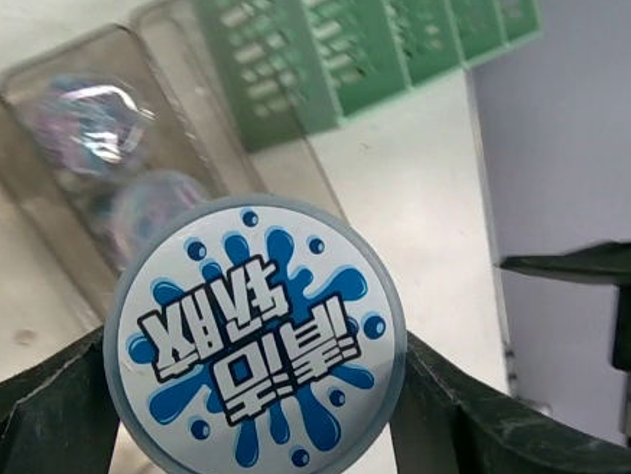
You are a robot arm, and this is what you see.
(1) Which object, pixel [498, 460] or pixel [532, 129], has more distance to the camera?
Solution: Pixel [532, 129].
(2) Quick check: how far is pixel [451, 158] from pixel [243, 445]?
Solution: 53.5 cm.
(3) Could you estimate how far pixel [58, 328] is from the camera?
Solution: 30.3 cm.
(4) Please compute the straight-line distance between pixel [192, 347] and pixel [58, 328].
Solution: 22.8 cm.
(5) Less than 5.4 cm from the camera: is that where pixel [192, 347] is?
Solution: No.
